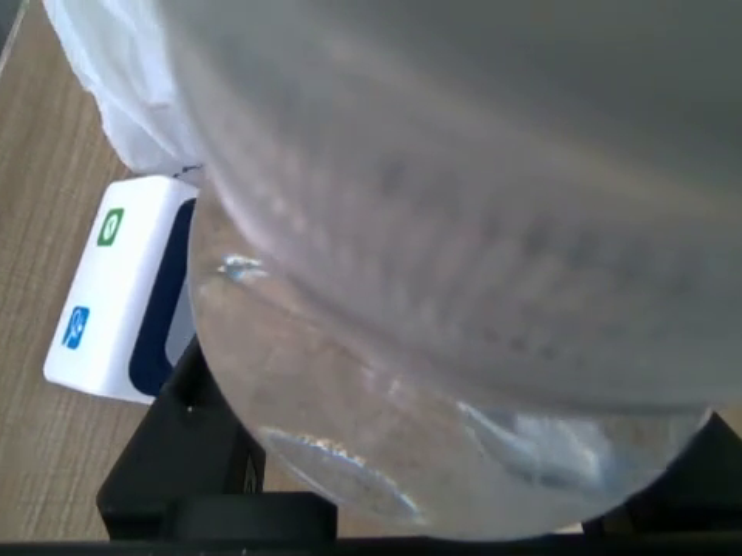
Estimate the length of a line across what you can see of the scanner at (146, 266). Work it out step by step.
Physical size: about 10.6 cm
Endpoints: (101, 395), (177, 181)
Size in the image = sqrt((177 - 101)^2 + (395 - 181)^2) = 227 px
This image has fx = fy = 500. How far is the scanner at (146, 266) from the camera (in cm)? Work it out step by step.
Depth = focal length * physical size / size in the image = 500 * 10.6 / 227 = 23.3 cm
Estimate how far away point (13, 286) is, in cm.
23.7
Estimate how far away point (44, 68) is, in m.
0.248
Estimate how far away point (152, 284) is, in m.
0.241
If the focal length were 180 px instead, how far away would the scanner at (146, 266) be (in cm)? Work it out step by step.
Depth = focal length * physical size / size in the image = 180 * 10.6 / 227 = 8.4 cm
